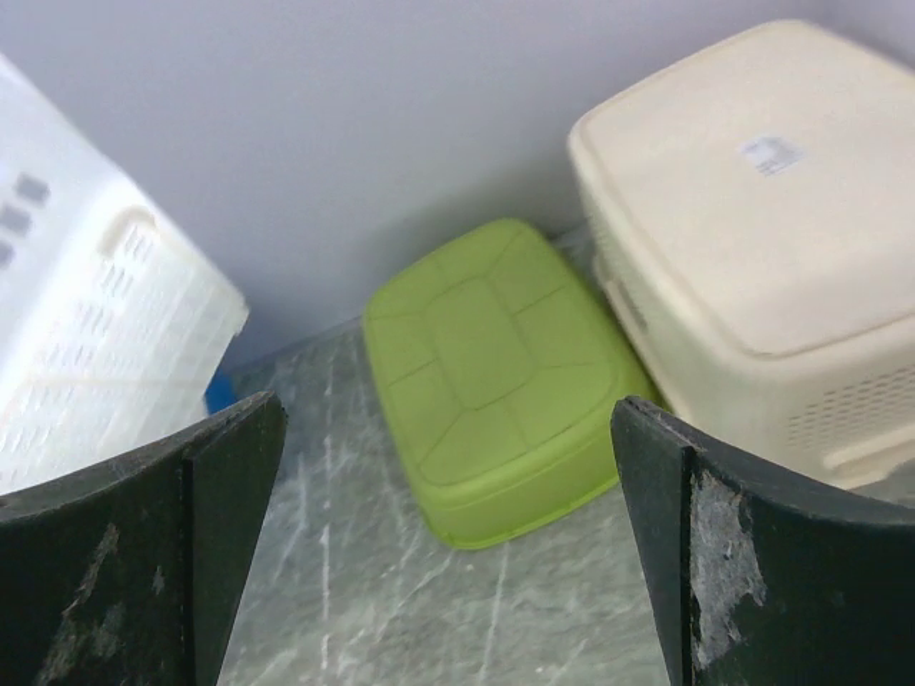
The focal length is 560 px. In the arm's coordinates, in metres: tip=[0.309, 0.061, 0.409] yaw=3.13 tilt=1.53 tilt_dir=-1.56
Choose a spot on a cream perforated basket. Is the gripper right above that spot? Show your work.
Cream perforated basket: at (748, 175)
Where the gripper would land: (616, 583)
Error right in the image: about 0.143 m
Error up in the image: about 0.276 m
Image right, in the arm's axes = (cos(yaw), sin(yaw)) = (cos(3.13), sin(3.13)) = (-1.000, 0.012)
Image up, in the arm's axes = (-sin(yaw), cos(yaw)) = (-0.012, -1.000)
Move = error right * image right + error up * image up = 0.143 * (-1.000, 0.012) + 0.276 * (-0.012, -1.000) = (-0.146, -0.274) m
New position = tip + move = (0.309, 0.061) + (-0.146, -0.274) = (0.163, -0.213) m
Length of the move = sqrt((-0.146)^2 + (-0.274)^2) = 0.310 m
Lined up (within 0.02 m)? 0.310 >= 0.02, so no
